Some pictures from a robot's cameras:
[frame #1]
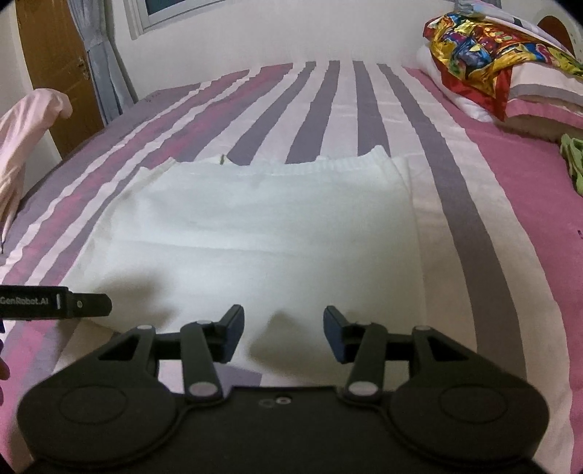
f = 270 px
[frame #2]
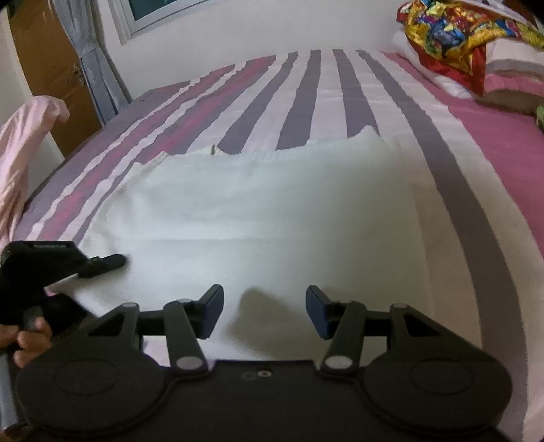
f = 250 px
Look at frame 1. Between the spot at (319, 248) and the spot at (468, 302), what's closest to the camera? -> The spot at (468, 302)
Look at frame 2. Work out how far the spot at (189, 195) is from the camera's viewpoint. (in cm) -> 30.7 centimetres
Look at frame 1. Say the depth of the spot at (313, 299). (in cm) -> 21.3 centimetres
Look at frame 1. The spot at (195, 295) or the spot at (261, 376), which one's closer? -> The spot at (261, 376)
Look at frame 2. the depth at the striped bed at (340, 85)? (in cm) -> 51.7 centimetres
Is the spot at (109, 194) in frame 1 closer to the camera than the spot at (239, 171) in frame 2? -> Nope
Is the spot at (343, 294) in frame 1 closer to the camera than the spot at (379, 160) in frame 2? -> Yep
